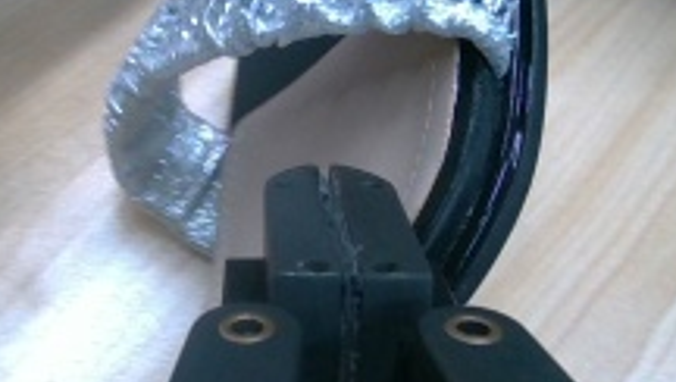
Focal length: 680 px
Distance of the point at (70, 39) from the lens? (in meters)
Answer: ~0.188 m
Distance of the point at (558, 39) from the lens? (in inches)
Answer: ~8.9 in
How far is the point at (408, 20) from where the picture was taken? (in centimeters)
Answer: ~9.9 cm
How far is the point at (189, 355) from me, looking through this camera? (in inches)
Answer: ~2.8 in
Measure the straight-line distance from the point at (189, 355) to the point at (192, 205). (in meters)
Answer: ~0.098 m
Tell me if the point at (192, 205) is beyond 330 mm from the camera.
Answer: nope
